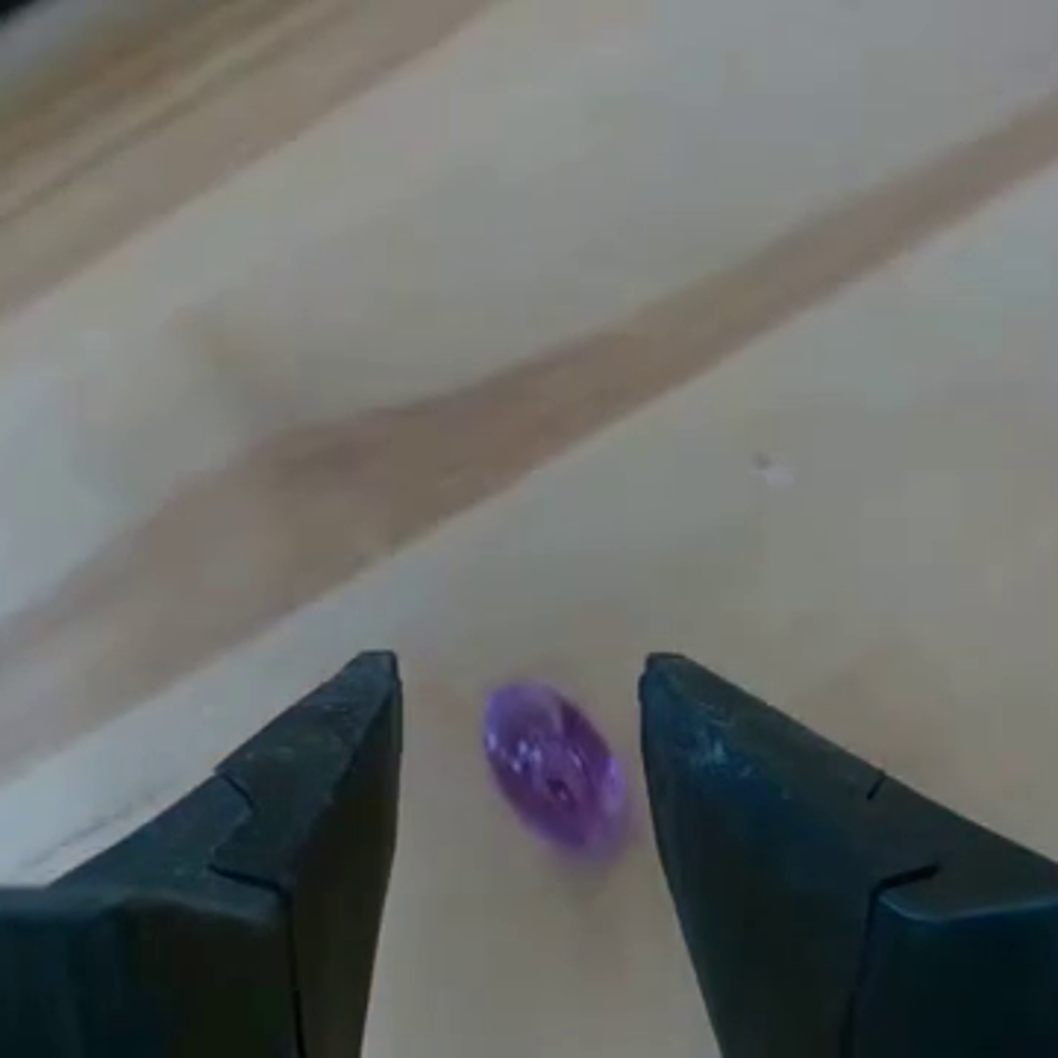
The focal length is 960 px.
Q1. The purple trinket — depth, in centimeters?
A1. 12 cm

